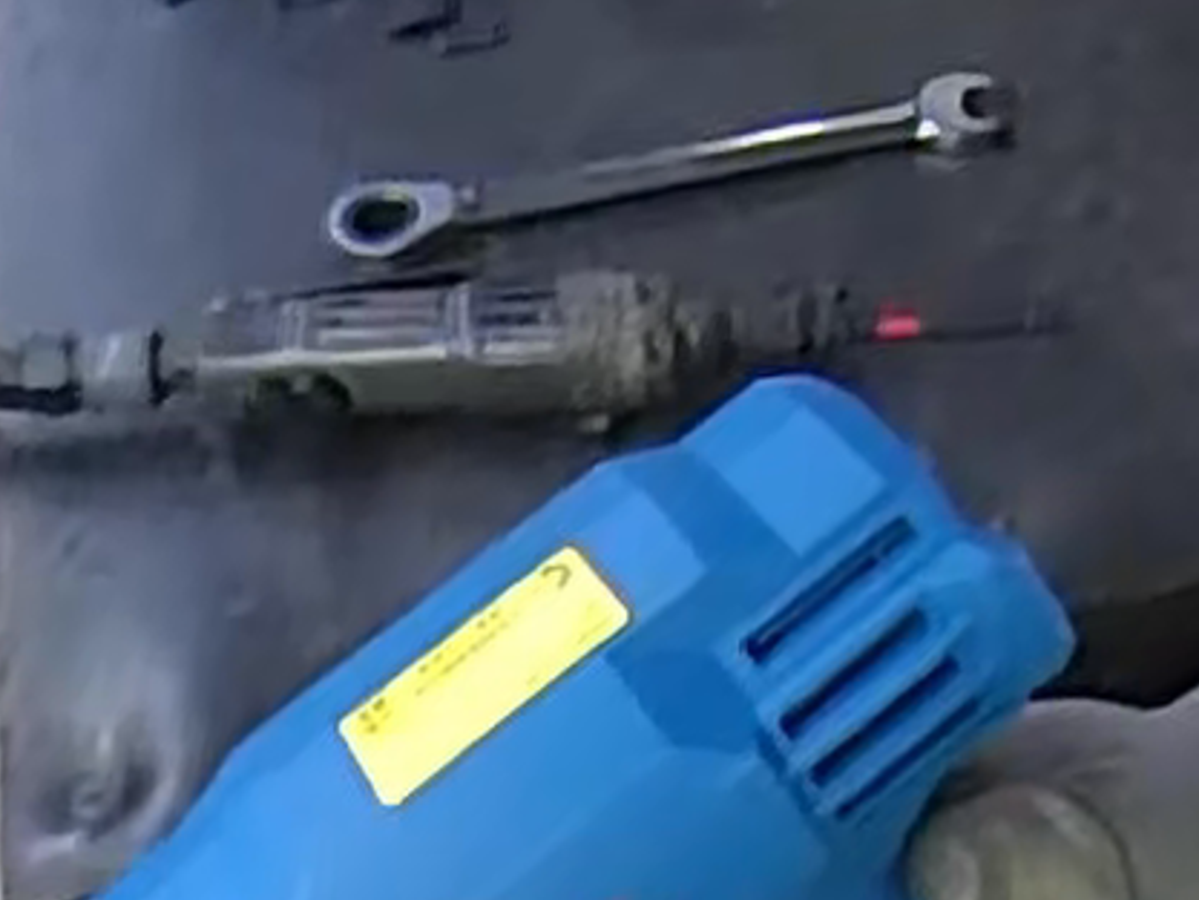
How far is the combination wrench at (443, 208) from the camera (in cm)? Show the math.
Opposite edges: (326, 230), (1009, 101)
Physical size across the view: about 23.5 cm
Size in the image = sqrt((1009 - 326)^2 + (230 - 101)^2) = 695 px
Focal length: about 2190 px
Distance = focal length * physical size / size in the image = 2190 * 23.5 / 695 = 74.1 cm
